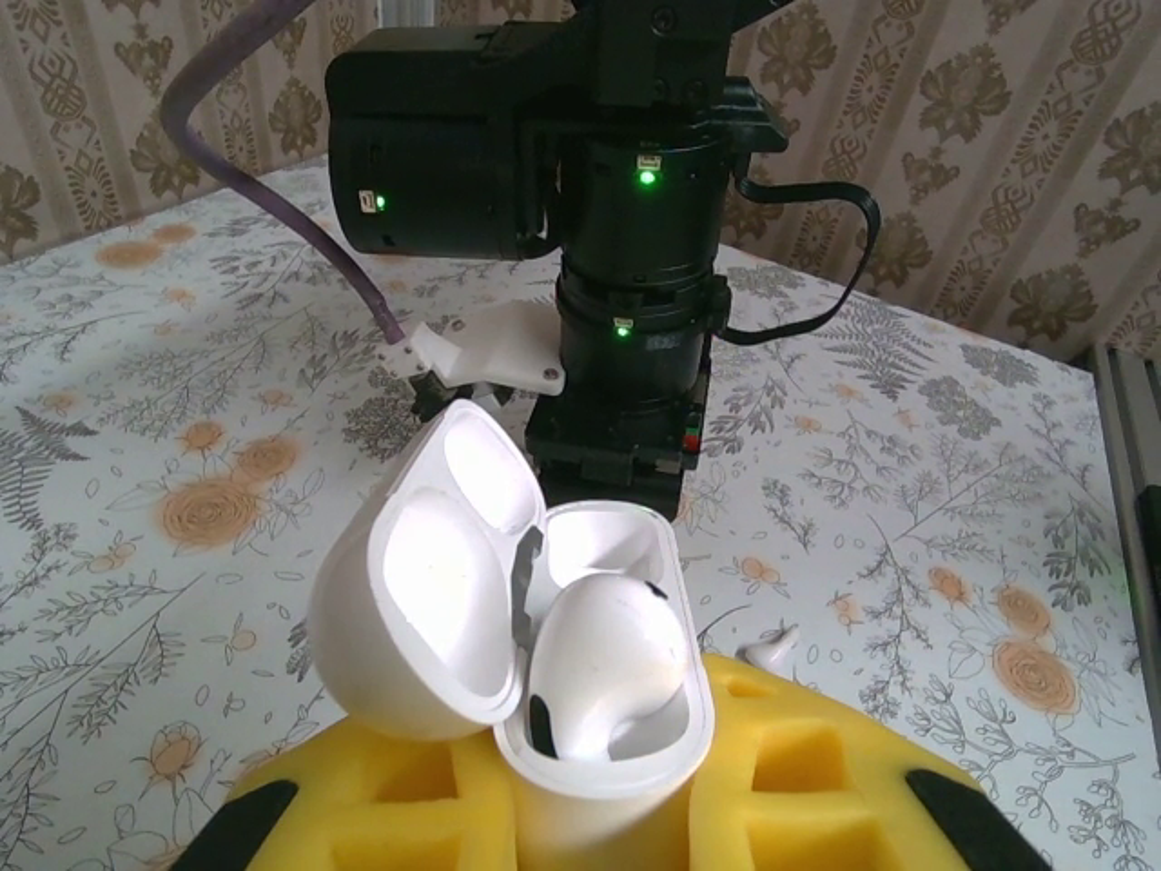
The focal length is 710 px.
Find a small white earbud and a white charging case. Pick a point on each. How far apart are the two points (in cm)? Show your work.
Small white earbud: at (771, 646), depth ≈ 31.9 cm
White charging case: at (427, 608), depth ≈ 6.4 cm
Gap in the image plane ≈ 12.7 cm
Depth gap = 31.9 - 6.4 = 25.5 cm
Straight-line distance = sqrt(gap in the image plane^2 + depth gap^2) = sqrt(12.7^2 + 25.5^2) = 28.5 cm
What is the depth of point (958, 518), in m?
0.412
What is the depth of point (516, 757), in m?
0.062
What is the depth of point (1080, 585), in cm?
38.5
